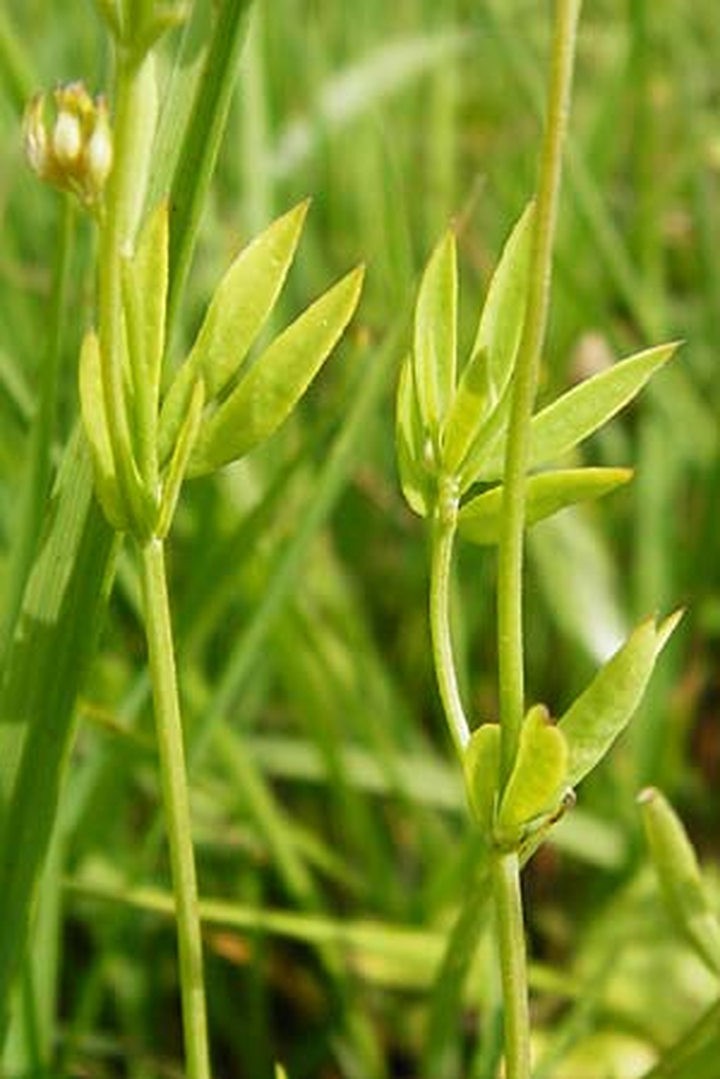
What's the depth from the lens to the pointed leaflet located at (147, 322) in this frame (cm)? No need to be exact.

Approx. 15 cm.

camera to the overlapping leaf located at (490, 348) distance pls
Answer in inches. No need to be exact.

Approx. 6 in.

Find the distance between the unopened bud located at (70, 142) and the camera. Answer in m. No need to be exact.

Approx. 0.14 m.

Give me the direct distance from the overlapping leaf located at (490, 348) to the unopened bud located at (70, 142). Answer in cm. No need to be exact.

Approx. 3 cm.

